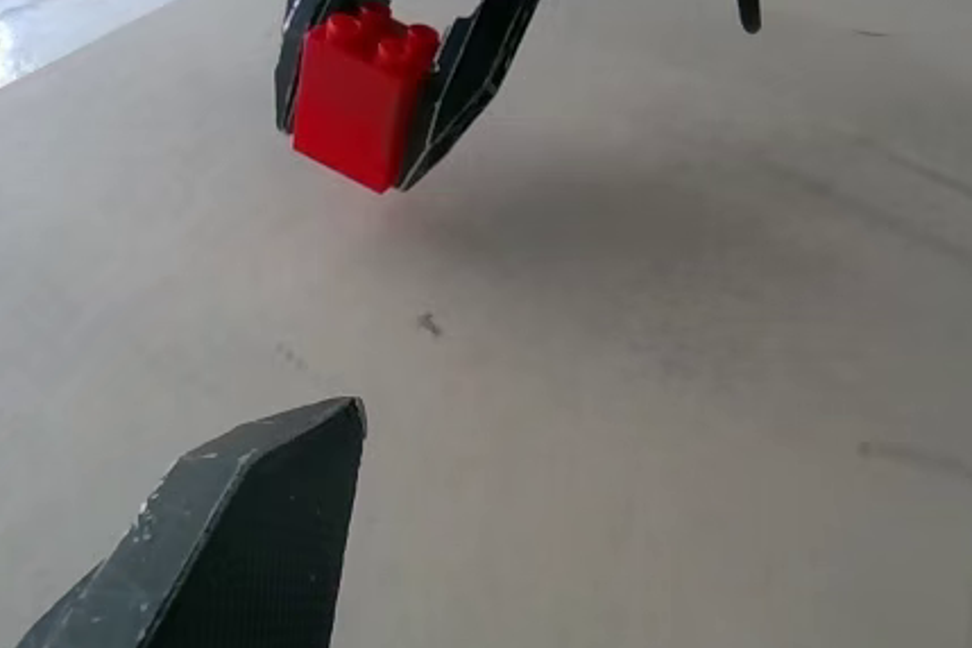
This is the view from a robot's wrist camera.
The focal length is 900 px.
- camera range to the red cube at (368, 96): 257 millimetres.
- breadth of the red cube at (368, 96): 36 millimetres.
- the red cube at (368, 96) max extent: 51 millimetres.
